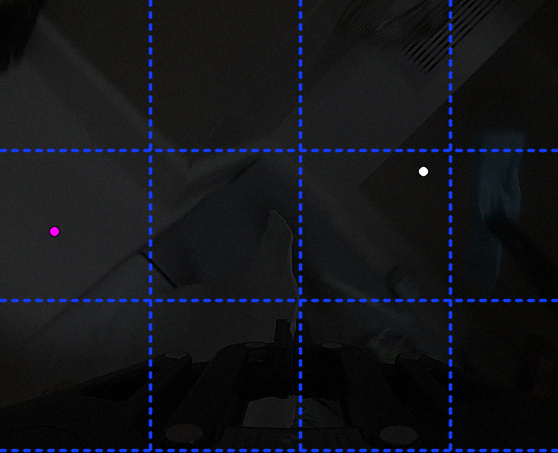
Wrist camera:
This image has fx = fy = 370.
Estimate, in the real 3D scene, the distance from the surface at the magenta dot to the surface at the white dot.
They're about 592 millimeters apart.
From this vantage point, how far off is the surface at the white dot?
About 631 millimeters from the camera.
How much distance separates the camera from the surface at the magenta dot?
259 millimeters, roughly.
